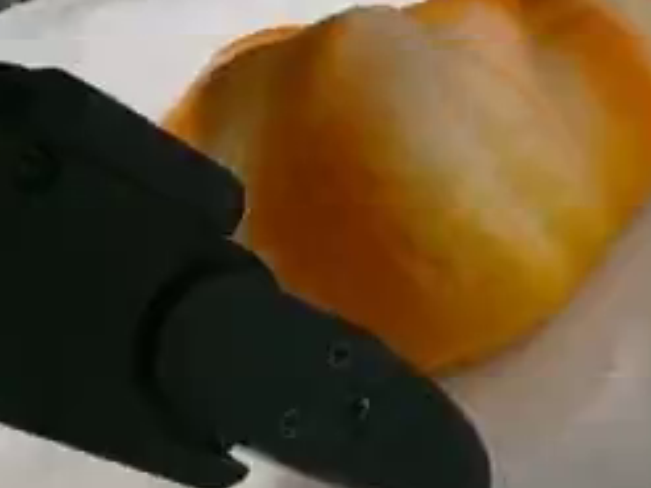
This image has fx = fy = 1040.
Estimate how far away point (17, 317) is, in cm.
8.3
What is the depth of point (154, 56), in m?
0.296
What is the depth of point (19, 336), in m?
0.083
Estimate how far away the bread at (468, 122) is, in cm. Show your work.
Actual size ≈ 5.2 cm
Edge pixels: (390, 7), (580, 289)
Size in the image = √((580 - 390)² + (289 - 7)²) = 340 px
Distance = focal length · actual size / size in the image = 1040 · 5.2 / 340 = 15.9 cm
